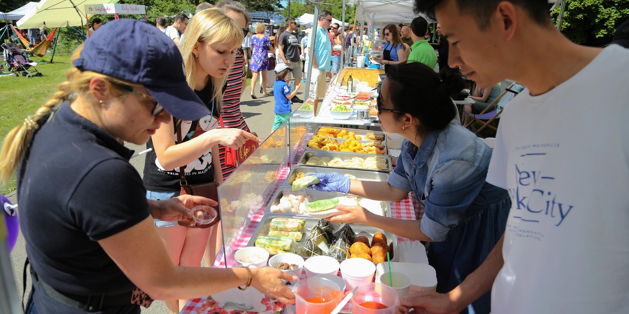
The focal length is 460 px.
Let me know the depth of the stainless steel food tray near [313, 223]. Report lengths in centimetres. 168.1
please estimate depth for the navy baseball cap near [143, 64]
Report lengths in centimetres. 86.1
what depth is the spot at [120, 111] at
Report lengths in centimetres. 88.6
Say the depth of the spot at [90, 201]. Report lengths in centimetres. 83.8
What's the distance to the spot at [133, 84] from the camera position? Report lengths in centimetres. 87.0
